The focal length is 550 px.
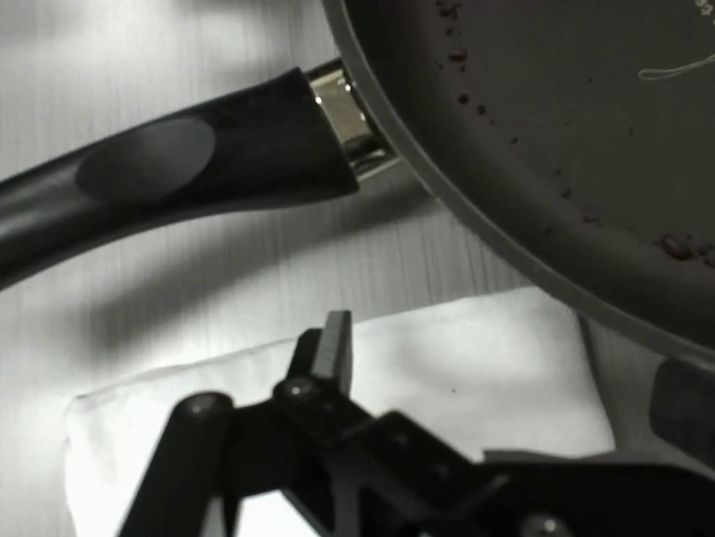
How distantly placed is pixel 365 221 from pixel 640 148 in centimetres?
10.5

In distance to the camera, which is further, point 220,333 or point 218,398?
point 220,333

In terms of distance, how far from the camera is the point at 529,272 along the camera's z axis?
0.135 m

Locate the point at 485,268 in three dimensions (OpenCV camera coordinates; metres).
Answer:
(0.047, 0.000, 0.199)

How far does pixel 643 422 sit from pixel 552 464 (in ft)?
0.357

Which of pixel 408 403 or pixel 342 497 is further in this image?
pixel 408 403

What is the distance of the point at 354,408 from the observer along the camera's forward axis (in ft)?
0.362

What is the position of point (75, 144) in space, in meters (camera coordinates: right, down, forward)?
(-0.114, -0.050, 0.230)

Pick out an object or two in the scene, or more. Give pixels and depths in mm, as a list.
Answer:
- cloth (433,377): 193 mm
- tabletop (1,388): 222 mm
- black handle (143,168): 144 mm

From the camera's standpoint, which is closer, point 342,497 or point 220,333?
point 342,497

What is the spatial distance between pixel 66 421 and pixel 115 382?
0.024 meters

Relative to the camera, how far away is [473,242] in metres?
0.202

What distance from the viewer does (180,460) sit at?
0.096 m

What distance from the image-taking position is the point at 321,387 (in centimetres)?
11.8

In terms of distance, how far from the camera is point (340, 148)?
0.159 m

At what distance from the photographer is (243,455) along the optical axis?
11.2 cm

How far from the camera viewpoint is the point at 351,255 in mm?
208

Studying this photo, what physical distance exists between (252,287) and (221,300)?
1.3 cm
